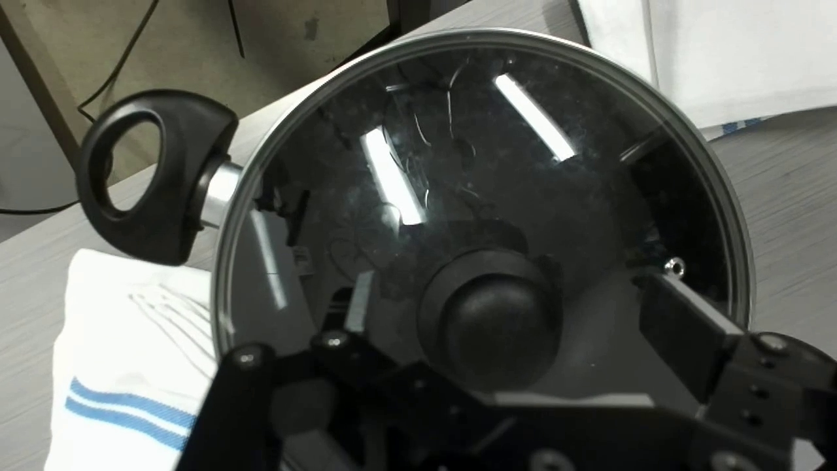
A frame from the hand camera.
Q: Consider two statements: the pot handle is to the right of the knob, and the pot handle is to the left of the knob. Which statement holds, the second claim or the first claim?
A: The second claim.
Q: Suppose wrapping paper unrolled sideways across the frame reached the pot handle first and the lid second. Which edge, right or left, did it start at?
A: Left.
